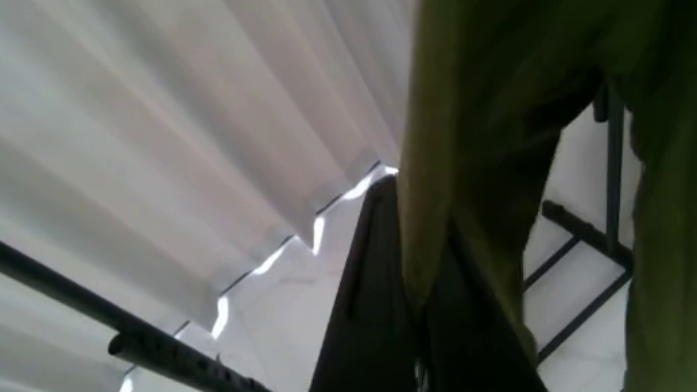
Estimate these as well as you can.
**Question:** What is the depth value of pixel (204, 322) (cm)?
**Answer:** 136.2 centimeters

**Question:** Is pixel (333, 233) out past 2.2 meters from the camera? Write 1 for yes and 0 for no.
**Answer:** 0

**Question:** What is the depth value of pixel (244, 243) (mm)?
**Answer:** 1389 millimeters

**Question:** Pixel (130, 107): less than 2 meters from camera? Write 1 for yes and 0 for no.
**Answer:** 1

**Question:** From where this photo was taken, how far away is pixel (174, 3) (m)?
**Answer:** 0.949 meters

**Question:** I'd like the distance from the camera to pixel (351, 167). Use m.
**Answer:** 1.446 meters

